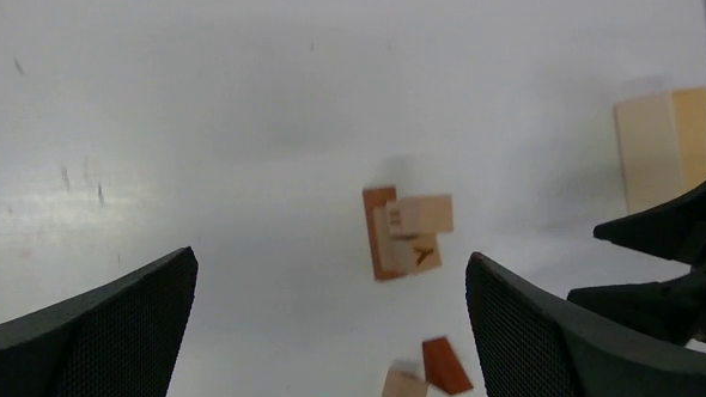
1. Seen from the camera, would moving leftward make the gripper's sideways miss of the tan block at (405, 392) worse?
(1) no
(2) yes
2
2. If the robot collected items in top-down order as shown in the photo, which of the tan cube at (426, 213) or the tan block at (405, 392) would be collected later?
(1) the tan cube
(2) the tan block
2
